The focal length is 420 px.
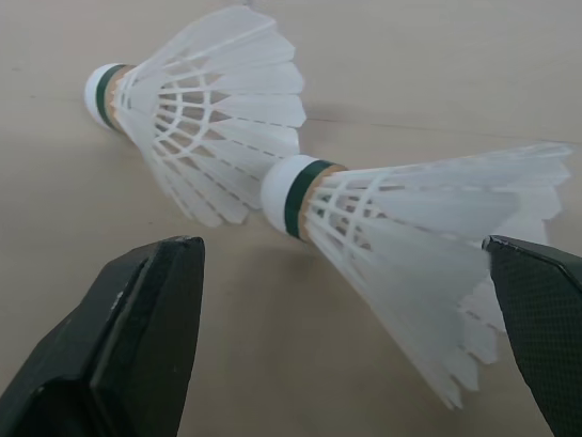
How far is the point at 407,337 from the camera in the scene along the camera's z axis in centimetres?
9.6

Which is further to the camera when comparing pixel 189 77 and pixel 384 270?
pixel 189 77

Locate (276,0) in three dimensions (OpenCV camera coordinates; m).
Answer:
(-0.009, -0.136, 0.258)

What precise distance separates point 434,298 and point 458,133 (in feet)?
0.315

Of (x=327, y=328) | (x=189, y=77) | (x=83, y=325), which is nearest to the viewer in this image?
(x=83, y=325)

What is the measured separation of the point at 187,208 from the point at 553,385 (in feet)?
0.360

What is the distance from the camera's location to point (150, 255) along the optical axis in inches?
3.00

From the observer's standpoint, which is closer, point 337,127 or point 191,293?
point 191,293

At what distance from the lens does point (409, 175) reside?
0.353ft

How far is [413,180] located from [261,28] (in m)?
0.082

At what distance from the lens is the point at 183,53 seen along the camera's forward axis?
0.145m

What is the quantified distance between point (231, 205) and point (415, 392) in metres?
0.079

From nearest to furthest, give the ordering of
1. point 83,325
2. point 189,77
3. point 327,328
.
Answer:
point 83,325 < point 327,328 < point 189,77

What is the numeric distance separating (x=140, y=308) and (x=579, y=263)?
75mm

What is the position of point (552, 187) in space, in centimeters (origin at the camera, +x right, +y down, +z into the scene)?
(7.1, -0.8, 11.1)

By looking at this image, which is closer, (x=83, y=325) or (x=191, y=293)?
(x=83, y=325)

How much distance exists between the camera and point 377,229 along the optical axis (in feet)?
0.336

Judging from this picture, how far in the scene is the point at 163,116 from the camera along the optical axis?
0.143 m

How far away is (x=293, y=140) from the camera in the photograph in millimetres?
140

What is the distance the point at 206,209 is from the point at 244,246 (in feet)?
0.064

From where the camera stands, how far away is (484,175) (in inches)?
4.13

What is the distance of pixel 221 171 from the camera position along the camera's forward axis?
14.0cm

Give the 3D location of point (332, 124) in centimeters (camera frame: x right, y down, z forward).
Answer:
(1.7, -3.8, 17.0)
